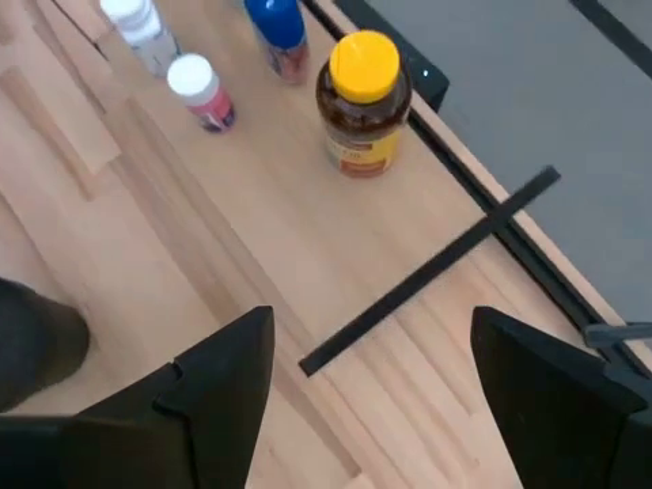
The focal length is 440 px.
In the gripper's forward direction, the gap from the tips to the yellow cap near [364, 55] measures 230 millimetres.
In camera coordinates, the white bottle near [144, 35] has a depth of 394 millimetres.
The gap between the jaw tips and the white cap near [193, 80] is about 326 millimetres.
